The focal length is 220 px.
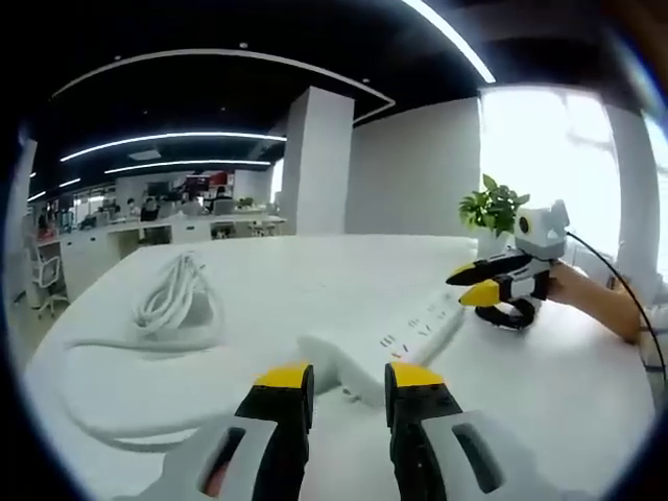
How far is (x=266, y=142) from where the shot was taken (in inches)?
162.99

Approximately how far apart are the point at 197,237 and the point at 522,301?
84.44 inches

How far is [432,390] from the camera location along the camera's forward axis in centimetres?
7.4

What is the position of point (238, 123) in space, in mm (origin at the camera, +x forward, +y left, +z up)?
(3284, 2028, 2656)

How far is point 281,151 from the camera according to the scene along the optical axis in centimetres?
438.8

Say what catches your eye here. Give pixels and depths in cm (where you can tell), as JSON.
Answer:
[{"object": "pot", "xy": [493, 209], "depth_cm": 73.9}, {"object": "thick white cable", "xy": [117, 343]}, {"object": "long white plastic power strip", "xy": [388, 344], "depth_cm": 16.0}, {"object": "white desk", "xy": [313, 282], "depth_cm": 36.5}]

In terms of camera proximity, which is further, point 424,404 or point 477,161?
point 477,161

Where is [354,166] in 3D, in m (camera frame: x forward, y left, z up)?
(3.627, -0.190, 1.669)

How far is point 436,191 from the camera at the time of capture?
2.451 meters

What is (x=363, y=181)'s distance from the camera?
3485 millimetres

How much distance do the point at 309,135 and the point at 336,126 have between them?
17.23 inches

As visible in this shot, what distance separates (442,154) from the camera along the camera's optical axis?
2304mm

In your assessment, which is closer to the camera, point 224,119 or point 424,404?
point 424,404

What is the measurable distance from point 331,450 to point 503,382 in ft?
0.510

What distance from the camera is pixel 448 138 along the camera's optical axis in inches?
86.14

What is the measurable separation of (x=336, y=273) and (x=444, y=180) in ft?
8.197

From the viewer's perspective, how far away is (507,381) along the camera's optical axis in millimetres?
134
